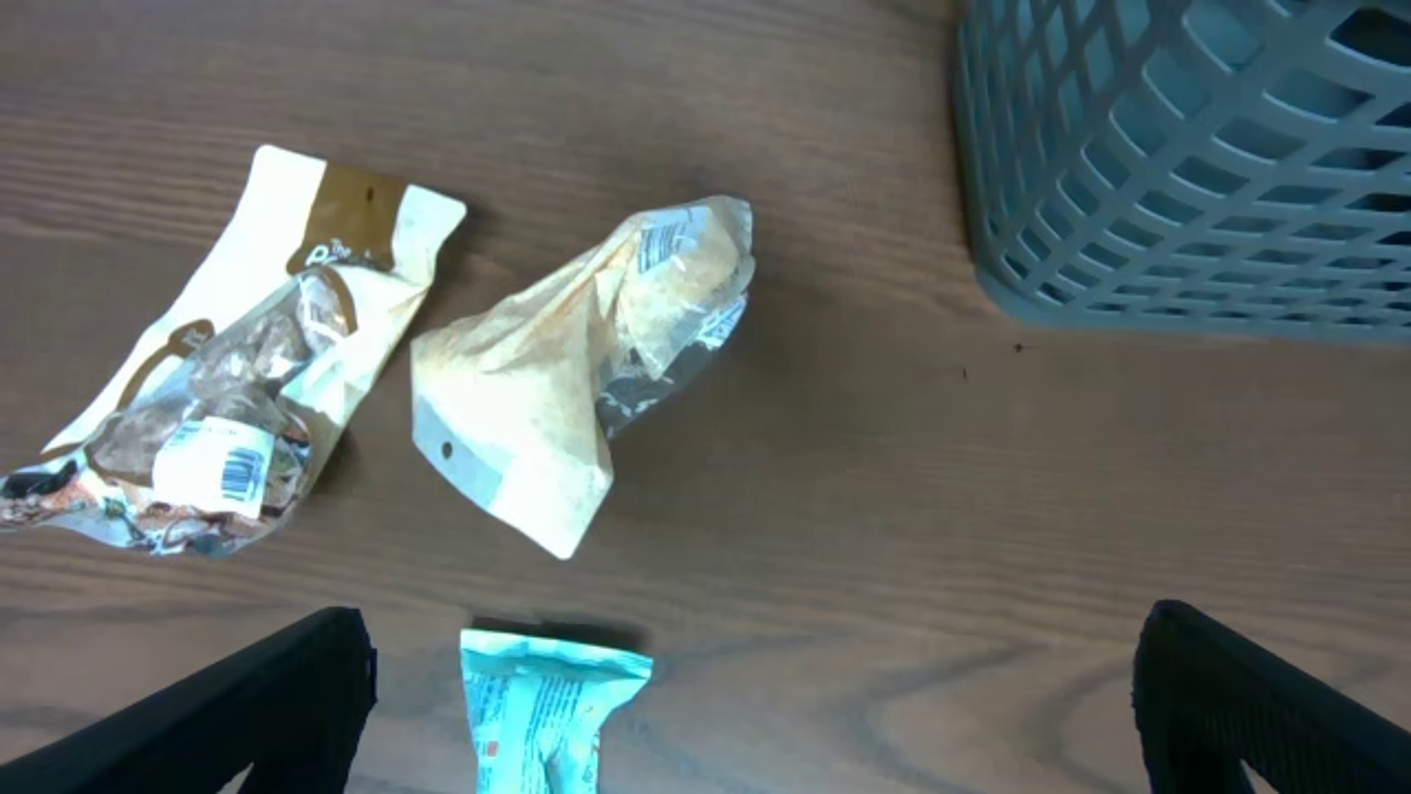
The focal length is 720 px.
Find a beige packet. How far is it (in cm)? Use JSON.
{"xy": [179, 470], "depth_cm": 29.4}
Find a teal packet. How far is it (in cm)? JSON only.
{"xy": [545, 684], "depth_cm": 29.2}
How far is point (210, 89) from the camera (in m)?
0.41
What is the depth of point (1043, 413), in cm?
39.8
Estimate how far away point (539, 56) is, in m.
0.44
